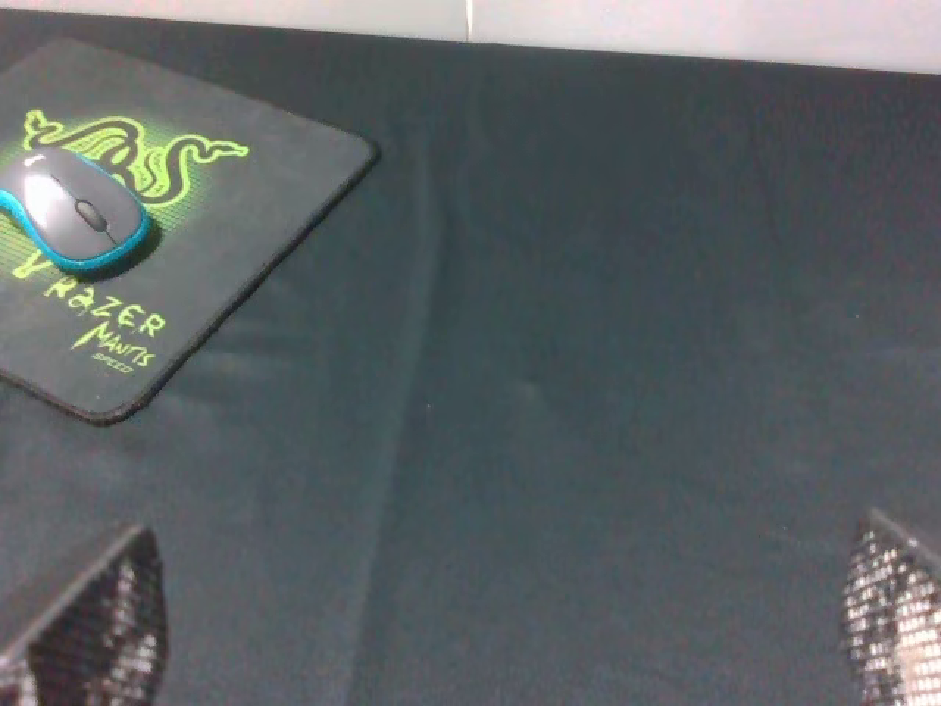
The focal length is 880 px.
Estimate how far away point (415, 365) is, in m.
0.45
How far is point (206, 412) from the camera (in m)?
0.44
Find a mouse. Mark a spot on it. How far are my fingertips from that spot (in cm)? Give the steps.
Where the fingertips would meet: pixel (502, 585), depth ≈ 12.0 cm
Mouse: pixel (86, 221), depth ≈ 48.4 cm
Ahead = object depth - fingertip depth = 48.4 - 12.0 = 36.4 cm
Right of the fingertips ≈ -21.1 cm
Down from the fingertips ≈ -10.4 cm
Distance = √(ahead² + right² + down²) = √(36.4² + (-21.1)² + (-10.4)²) = 43.3 cm
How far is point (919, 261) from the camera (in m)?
0.49
